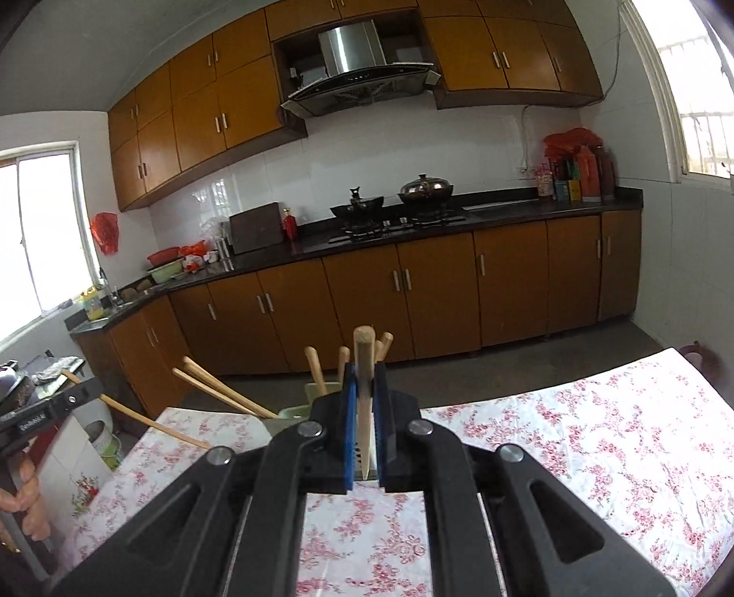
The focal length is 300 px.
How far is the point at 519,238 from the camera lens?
1305mm

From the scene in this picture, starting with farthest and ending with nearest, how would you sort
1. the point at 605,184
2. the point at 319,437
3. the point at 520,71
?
the point at 605,184
the point at 520,71
the point at 319,437

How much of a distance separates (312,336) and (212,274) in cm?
72.5

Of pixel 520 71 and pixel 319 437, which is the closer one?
pixel 319 437

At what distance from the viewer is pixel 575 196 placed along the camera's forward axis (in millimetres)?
1446

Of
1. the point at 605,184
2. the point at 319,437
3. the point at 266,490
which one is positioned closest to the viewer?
the point at 266,490

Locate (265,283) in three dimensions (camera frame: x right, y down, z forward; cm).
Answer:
(-55.3, -8.3, 153.9)

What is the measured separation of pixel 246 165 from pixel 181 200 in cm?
70.3

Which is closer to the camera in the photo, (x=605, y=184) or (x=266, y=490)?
(x=266, y=490)

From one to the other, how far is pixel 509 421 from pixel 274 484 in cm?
45.5

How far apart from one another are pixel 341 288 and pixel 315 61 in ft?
5.237

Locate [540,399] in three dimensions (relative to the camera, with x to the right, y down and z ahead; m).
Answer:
(0.299, 0.174, 0.422)

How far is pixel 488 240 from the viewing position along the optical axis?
1.333m

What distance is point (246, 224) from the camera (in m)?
1.949

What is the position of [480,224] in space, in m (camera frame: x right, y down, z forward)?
(0.544, -0.355, 1.309)

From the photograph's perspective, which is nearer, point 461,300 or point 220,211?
point 461,300

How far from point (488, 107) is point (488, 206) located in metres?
0.708

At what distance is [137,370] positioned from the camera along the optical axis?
1.295m

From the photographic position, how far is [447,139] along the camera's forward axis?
167.0 centimetres

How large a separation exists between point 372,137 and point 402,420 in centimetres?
196.6

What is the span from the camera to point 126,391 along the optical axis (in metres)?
1.246

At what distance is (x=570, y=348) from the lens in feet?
4.547

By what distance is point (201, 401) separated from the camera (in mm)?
1609
